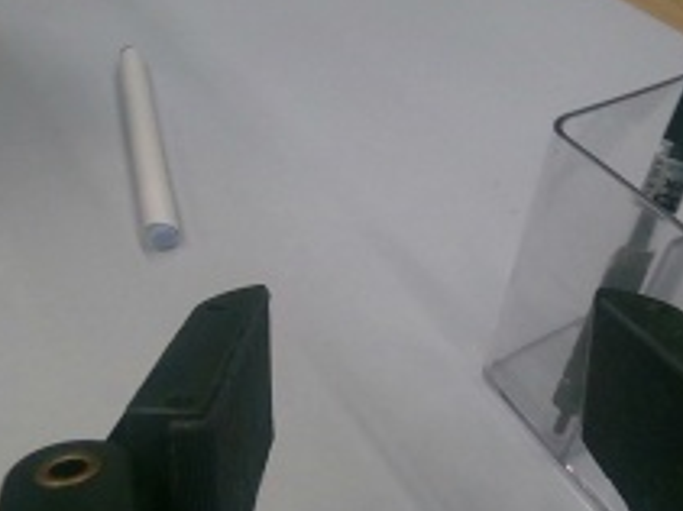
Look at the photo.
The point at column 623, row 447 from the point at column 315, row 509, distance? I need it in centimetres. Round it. 14 cm
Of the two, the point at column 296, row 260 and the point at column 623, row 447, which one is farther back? The point at column 296, row 260
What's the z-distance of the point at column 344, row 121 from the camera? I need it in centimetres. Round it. 35 cm
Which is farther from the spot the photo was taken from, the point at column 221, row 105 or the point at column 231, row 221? The point at column 221, row 105
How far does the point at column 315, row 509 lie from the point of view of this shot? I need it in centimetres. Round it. 21 cm
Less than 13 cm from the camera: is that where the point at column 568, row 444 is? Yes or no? No
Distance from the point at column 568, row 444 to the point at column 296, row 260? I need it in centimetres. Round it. 12 cm
